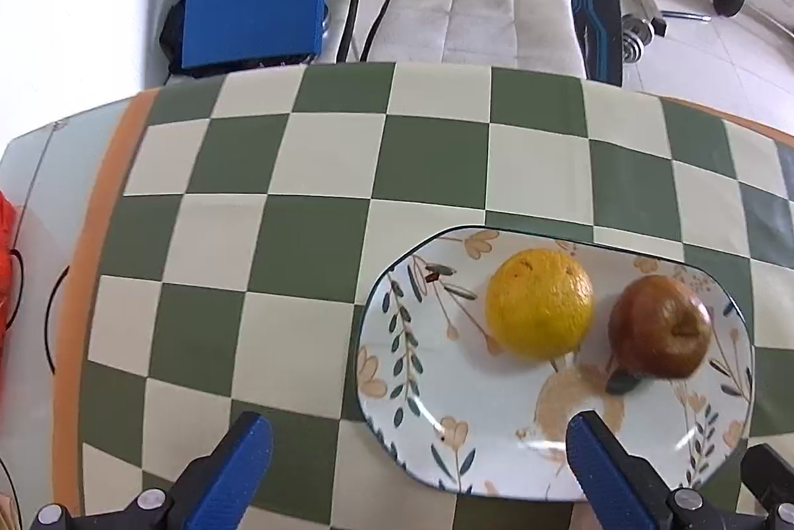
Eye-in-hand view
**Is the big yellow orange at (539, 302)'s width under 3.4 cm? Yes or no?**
no

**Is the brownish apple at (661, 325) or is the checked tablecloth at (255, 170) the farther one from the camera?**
the checked tablecloth

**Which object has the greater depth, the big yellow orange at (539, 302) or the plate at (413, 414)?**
the plate

